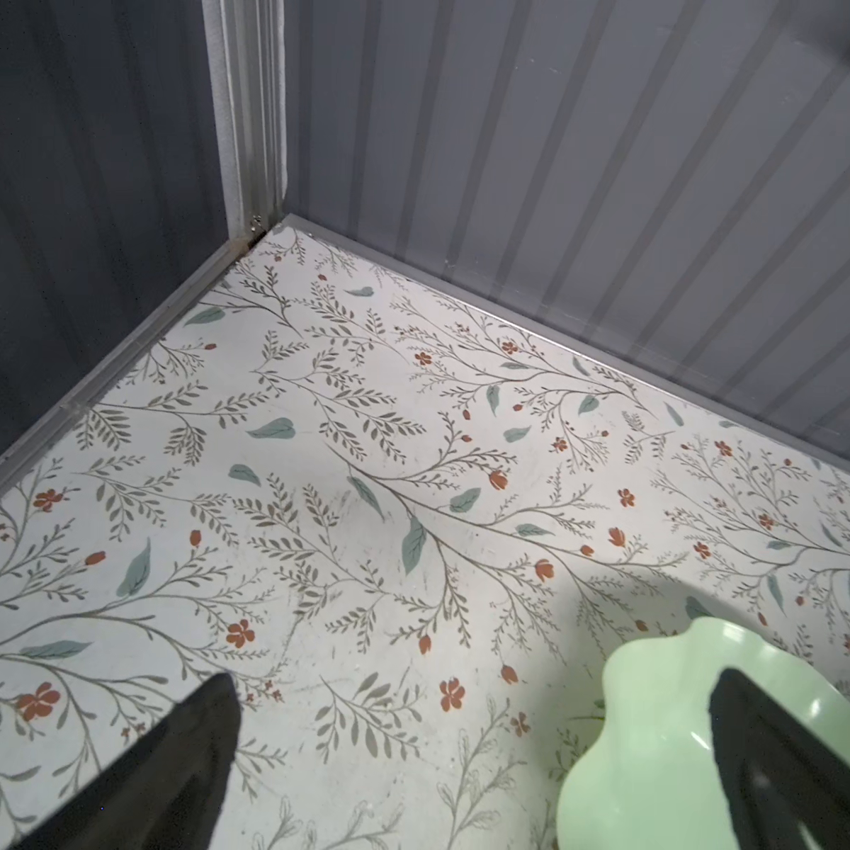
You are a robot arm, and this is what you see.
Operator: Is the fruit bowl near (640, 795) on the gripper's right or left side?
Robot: right
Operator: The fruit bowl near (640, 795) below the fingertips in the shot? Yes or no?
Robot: yes
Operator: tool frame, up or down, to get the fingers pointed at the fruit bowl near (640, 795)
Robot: down
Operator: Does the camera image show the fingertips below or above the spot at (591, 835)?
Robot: above
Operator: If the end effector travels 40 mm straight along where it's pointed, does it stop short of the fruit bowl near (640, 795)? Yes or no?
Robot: yes
